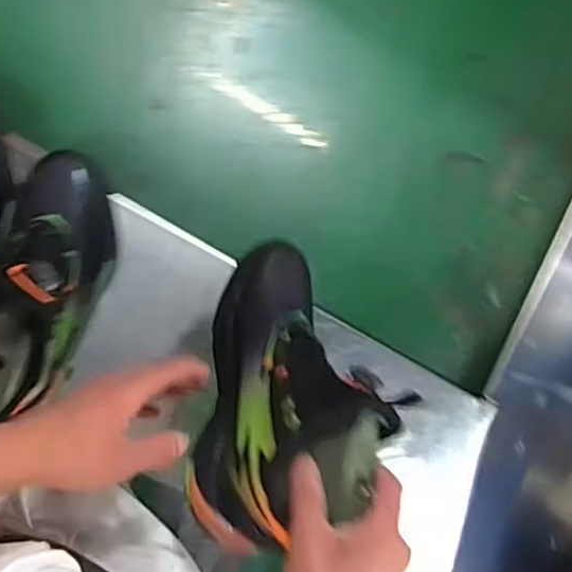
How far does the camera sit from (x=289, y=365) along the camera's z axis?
1.588ft

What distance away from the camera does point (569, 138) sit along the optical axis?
0.79m

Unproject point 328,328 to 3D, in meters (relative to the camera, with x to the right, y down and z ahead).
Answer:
(0.041, 0.045, 0.661)

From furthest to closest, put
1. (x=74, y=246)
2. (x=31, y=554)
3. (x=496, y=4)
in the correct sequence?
(x=496, y=4), (x=74, y=246), (x=31, y=554)

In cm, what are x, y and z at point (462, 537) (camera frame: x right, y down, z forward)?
(19.2, 28.0, 71.8)

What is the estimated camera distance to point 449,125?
78.0cm

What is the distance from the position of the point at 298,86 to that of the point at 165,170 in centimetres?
18.4

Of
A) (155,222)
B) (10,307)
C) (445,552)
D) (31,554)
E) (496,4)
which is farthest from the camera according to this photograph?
(496,4)

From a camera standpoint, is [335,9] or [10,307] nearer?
[10,307]

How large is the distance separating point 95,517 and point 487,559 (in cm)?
49.1

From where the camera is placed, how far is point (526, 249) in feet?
2.51

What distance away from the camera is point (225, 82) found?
2.386 feet

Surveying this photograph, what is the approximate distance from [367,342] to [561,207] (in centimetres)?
28.6

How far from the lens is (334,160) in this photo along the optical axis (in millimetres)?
774

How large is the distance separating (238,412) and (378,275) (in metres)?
0.34

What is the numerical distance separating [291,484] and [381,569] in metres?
0.08

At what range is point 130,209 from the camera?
61.6 centimetres

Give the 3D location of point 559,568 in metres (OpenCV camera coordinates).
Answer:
(0.324, 0.341, 0.787)

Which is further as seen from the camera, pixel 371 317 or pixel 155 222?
pixel 371 317

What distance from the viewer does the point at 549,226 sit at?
2.513 ft

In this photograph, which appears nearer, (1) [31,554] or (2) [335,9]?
(1) [31,554]

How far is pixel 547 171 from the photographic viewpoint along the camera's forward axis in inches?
31.01

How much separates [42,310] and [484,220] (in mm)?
511
